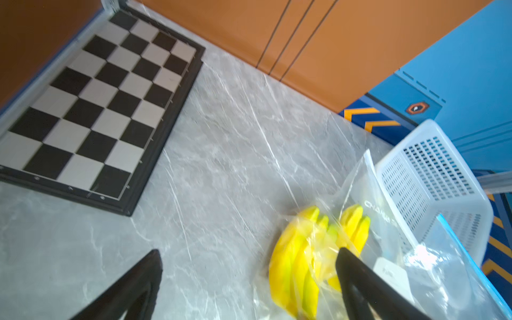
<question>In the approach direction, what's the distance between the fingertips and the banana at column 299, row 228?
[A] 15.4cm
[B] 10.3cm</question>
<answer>A</answer>
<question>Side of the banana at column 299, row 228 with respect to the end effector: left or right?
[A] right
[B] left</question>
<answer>A</answer>
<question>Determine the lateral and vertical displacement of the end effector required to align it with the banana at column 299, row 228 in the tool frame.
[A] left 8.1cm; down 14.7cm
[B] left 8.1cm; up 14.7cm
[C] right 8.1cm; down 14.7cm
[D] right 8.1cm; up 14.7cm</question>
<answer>C</answer>
